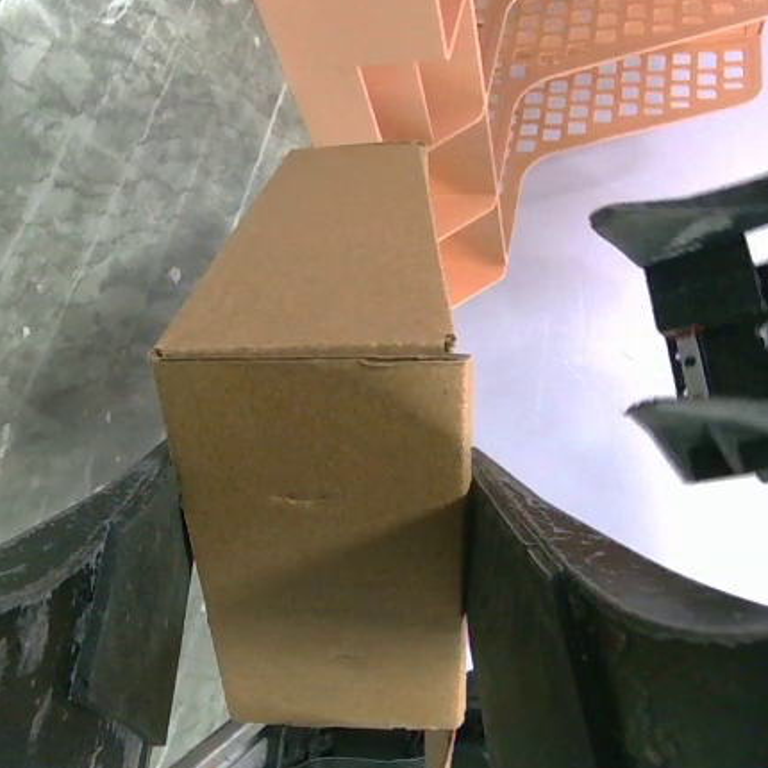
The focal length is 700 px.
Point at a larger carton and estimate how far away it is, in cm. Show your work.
Pixel: (313, 383)
Opposite edges: (170, 442), (468, 436)
Size in the image = √((468 - 170)² + (442 - 436)²) = 298 px
Physical size ≈ 5.0 cm
Depth = focal length · physical size / size in the image = 700 · 5.0 / 298 = 11.7 cm
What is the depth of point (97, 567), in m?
0.084
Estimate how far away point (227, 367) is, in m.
0.112
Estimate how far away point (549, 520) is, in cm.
10.3
